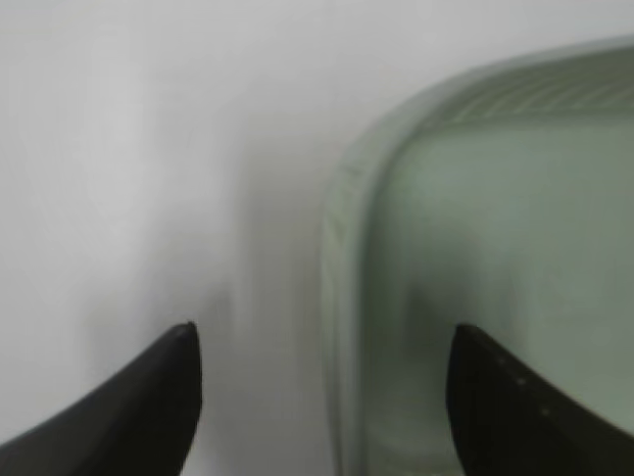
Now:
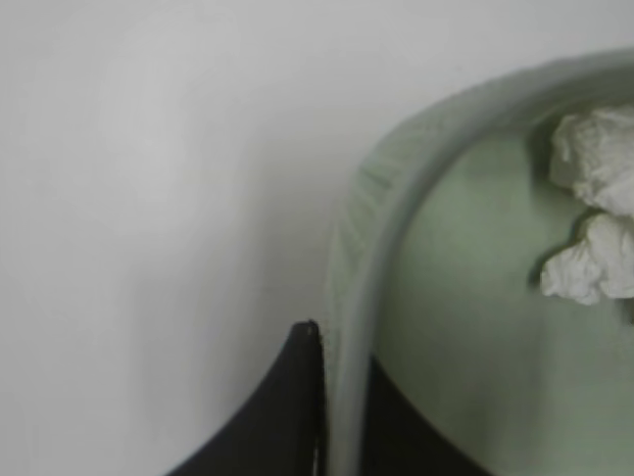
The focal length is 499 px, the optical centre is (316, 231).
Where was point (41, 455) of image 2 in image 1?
out of view
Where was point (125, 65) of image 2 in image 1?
out of view
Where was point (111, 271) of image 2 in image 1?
out of view
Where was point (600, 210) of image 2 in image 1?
out of view
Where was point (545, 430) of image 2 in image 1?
out of view
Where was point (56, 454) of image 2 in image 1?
out of view
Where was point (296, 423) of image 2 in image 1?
on the gripper
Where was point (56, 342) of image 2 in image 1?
out of view
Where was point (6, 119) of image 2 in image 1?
out of view
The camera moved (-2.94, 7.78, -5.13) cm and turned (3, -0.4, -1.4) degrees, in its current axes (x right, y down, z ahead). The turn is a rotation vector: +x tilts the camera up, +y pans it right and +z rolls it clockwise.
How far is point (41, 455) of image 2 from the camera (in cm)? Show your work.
Match in image 1: out of view, so can't triangulate
Depth ≈ 18.7 cm
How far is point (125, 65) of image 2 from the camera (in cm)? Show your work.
Match in image 1: out of view, so can't triangulate
Depth ≈ 16.9 cm
